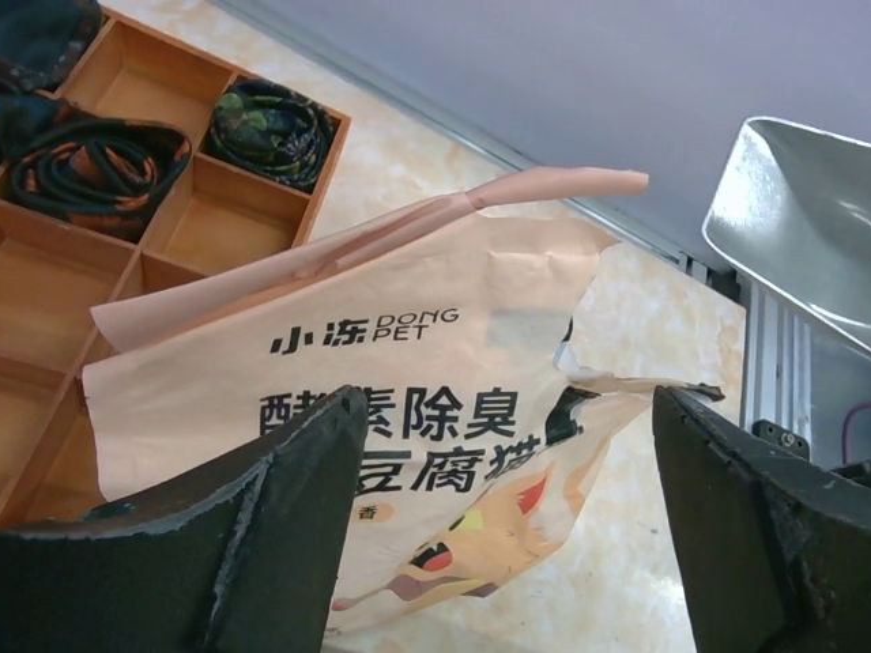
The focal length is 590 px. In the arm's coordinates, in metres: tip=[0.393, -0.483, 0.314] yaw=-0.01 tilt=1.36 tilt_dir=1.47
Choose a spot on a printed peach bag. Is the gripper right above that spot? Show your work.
Printed peach bag: pixel (411, 309)
Spot straight below the gripper: (400, 493)
Offset right in the image: about -0.016 m
Offset up in the image: about 0.051 m
Image right, in the arm's axes = (cos(yaw), sin(yaw)) = (cos(-0.01), sin(-0.01)) = (1.000, -0.010)
Image up, in the arm's axes = (-sin(yaw), cos(yaw)) = (0.010, 1.000)
Move = offset right * image right + offset up * image up = -0.016 * (1.000, -0.010) + 0.051 * (0.010, 1.000) = (-0.015, 0.051) m
Goal = tip + move = (0.393, -0.483) + (-0.015, 0.051) = (0.378, -0.432) m
Length of the move = sqrt((-0.015)^2 + 0.051^2) = 0.053 m
Lined up (within 0.02 m)? 0.053 >= 0.02, so no
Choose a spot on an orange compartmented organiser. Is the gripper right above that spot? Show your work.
Orange compartmented organiser: pixel (19, 268)
Spot straight below the gripper: (400, 493)
Offset right in the image: about -0.224 m
Offset up in the image: about 0.149 m
Image right, in the arm's axes = (cos(yaw), sin(yaw)) = (cos(-0.01), sin(-0.01)) = (1.000, -0.010)
Image up, in the arm's axes = (-sin(yaw), cos(yaw)) = (0.010, 1.000)
Move = offset right * image right + offset up * image up = -0.224 * (1.000, -0.010) + 0.149 * (0.010, 1.000) = (-0.223, 0.151) m
Goal = tip + move = (0.393, -0.483) + (-0.223, 0.151) = (0.170, -0.332) m
Length of the move = sqrt((-0.223)^2 + 0.151^2) = 0.269 m
Lined up (within 0.02 m)? 0.269 >= 0.02, so no
